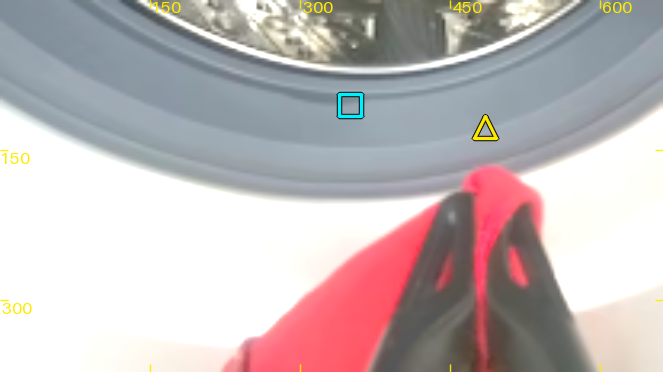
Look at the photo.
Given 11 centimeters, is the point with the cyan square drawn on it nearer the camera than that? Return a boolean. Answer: false
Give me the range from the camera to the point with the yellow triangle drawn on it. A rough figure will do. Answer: about 23 centimeters
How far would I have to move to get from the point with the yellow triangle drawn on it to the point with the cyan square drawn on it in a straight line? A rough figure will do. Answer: about 6 centimeters
